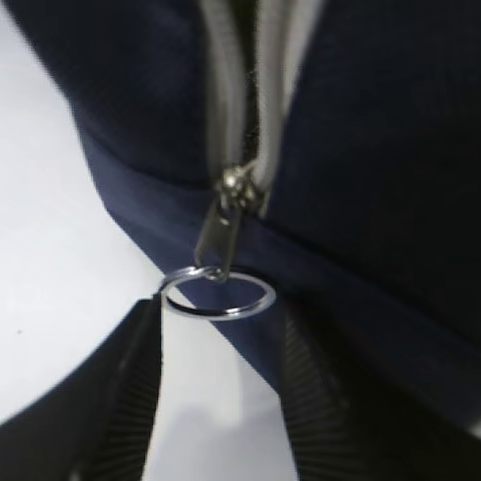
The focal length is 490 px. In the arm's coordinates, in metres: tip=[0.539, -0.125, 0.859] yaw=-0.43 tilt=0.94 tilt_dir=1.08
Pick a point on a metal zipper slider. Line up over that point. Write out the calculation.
Metal zipper slider: pixel (237, 197)
Spot straight below the gripper: (202, 378)
Gap right in the picture ≈ 0.000 m
Gap up in the picture ≈ 0.012 m
Picture right, in the arm's axes = (cos(yaw), sin(yaw)) = (cos(-0.43), sin(-0.43)) = (0.909, -0.417)
Picture up, in the arm's axes = (-sin(yaw), cos(yaw)) = (0.417, 0.909)
Move = gap right * picture right + gap up * picture up = 0.000 * (0.909, -0.417) + 0.012 * (0.417, 0.909) = (0.005, 0.011) m
Target = tip + move = (0.539, -0.125) + (0.005, 0.011) = (0.544, -0.114) m
Distance to move = sqrt(0.005^2 + 0.011^2) = 0.012 m
Already lined up (within 0.02 m)? 0.012 < 0.02, so yes
